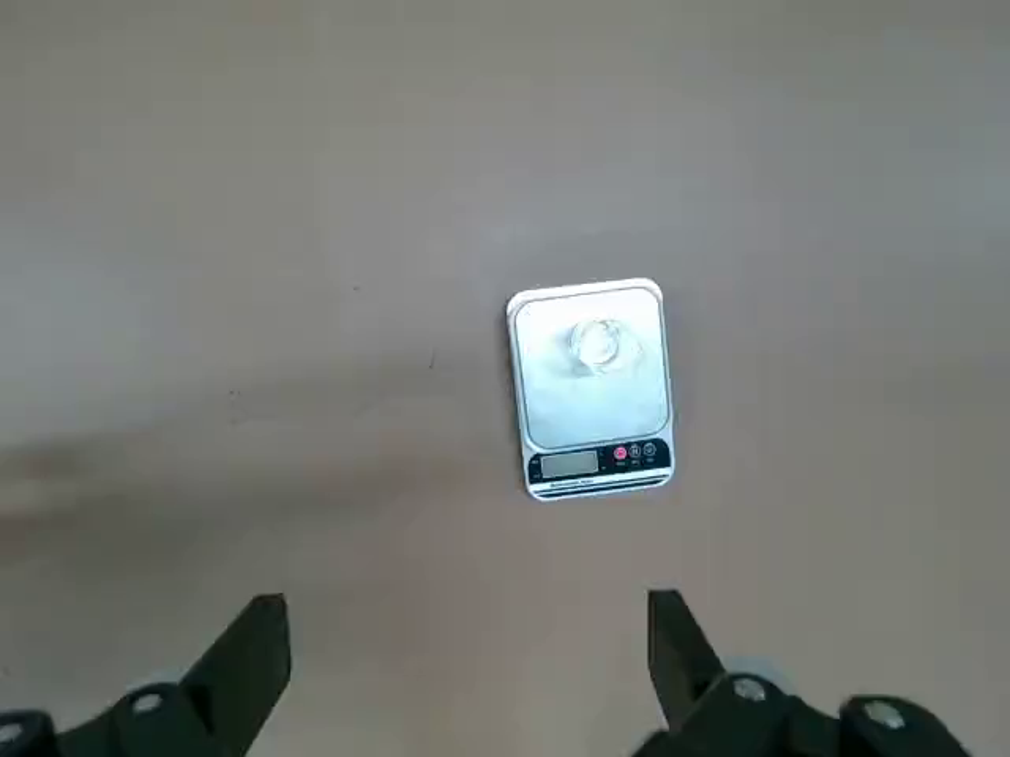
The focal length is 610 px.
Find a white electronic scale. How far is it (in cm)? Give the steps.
Position in the image: (545, 402)
Opposite edges: (581, 284), (605, 494)
Size in the image = sqrt((605 - 581)^2 + (494 - 284)^2) = 211 px
Physical size: about 20.6 cm
Depth = focal length * physical size / size in the image = 610 * 20.6 / 211 = 59.6 cm
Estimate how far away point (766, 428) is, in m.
0.618
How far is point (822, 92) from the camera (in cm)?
57.8
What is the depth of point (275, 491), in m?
0.597
